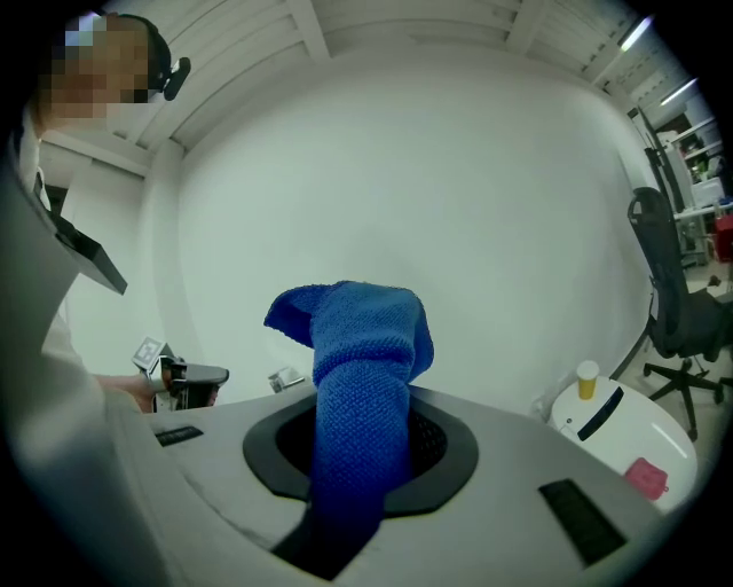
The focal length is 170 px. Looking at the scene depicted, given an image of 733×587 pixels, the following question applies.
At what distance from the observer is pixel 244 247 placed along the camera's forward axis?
0.78 meters

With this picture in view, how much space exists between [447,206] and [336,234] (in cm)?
50.4

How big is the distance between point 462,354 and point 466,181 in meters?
0.79

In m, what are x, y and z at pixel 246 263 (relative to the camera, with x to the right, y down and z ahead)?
(-0.609, -0.156, 0.775)

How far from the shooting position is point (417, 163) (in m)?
0.69

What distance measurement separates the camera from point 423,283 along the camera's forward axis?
687 millimetres

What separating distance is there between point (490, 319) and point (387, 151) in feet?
2.99

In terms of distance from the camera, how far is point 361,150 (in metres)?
0.71

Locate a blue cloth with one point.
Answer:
[364,343]

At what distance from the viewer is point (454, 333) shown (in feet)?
2.23

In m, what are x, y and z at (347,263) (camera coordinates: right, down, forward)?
(-0.079, -0.127, 0.713)

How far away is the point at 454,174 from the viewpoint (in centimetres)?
67.1

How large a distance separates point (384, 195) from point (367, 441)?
0.81 m

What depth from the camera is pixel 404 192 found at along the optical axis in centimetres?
69.4

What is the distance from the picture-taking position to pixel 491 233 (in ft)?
2.17
